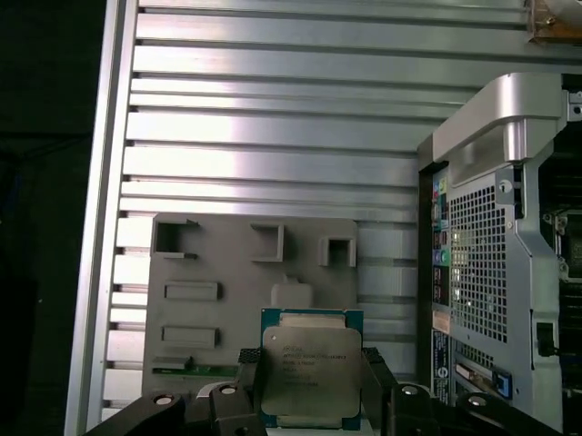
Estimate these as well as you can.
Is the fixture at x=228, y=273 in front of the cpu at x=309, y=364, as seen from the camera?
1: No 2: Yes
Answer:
1
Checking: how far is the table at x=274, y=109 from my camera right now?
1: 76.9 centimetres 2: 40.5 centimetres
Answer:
2
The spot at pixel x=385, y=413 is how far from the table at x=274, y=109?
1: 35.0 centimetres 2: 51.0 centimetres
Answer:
1
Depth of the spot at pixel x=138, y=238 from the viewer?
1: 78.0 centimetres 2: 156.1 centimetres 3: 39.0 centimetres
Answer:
3
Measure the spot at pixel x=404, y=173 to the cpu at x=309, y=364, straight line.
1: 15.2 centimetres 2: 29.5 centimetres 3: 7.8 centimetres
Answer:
2
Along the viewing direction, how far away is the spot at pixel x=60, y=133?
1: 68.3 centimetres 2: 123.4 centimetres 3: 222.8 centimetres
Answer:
2
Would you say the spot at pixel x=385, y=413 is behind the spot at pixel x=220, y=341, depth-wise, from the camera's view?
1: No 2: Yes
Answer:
1
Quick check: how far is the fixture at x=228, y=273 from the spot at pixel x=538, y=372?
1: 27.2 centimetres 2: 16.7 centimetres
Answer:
1
